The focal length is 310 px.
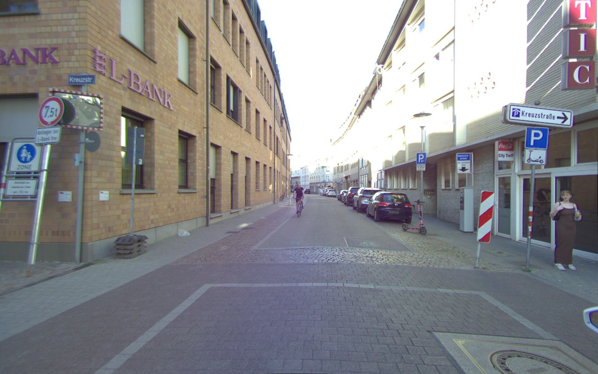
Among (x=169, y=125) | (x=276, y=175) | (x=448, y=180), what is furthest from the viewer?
(x=276, y=175)

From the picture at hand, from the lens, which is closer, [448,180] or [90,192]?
[90,192]

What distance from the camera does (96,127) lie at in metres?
6.41

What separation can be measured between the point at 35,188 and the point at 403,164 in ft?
68.6

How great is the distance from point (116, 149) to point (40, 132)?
1.69 metres

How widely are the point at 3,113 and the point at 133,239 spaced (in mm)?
4049

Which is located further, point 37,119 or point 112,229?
point 112,229

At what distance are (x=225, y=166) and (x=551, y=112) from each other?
13231 mm

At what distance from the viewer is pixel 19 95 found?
6945mm

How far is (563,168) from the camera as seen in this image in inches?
301

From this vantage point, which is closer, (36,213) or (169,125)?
(36,213)

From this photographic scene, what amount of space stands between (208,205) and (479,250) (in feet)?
34.6

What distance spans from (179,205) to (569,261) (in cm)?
1091

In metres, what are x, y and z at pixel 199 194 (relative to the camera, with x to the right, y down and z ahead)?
(-4.20, 0.20, 12.71)

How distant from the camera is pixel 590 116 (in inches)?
275

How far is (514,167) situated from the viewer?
952 cm

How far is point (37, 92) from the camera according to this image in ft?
19.6

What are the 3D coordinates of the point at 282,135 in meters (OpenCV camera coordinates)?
(-2.98, -8.17, 48.06)

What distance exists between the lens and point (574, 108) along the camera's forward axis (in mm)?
6327

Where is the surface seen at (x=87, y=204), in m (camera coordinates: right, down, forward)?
(-4.62, 0.31, 6.61)

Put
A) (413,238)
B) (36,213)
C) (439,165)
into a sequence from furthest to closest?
(439,165) > (413,238) > (36,213)

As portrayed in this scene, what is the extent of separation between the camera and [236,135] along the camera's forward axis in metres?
18.1

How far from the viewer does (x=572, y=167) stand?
755 cm
